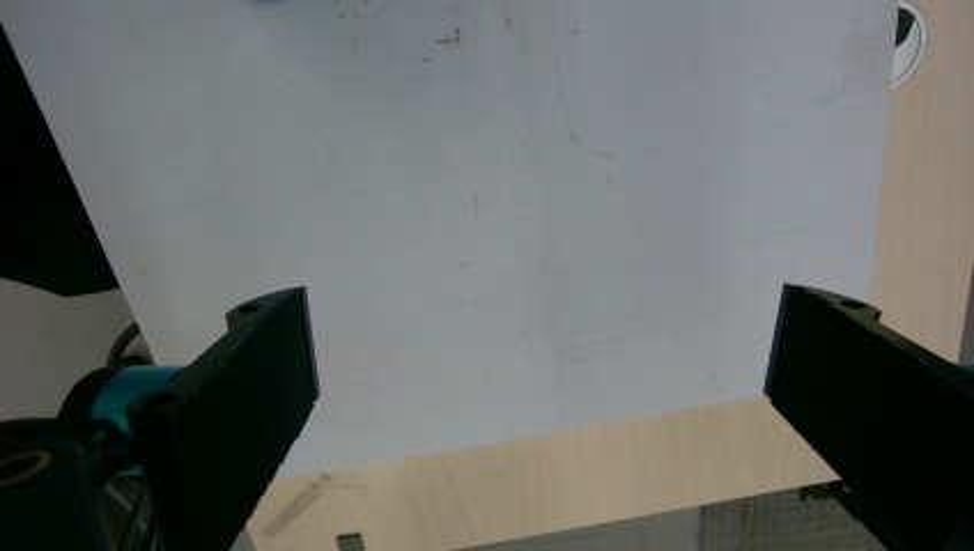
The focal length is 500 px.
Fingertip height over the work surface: 23.3 centimeters
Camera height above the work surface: 33.7 centimeters
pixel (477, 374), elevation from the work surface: 1.8 centimeters
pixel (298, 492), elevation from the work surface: 0.0 centimeters
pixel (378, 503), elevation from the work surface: 0.0 centimeters
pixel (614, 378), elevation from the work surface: 1.8 centimeters
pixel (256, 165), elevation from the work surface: 2.0 centimeters
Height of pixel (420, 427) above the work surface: 1.9 centimeters
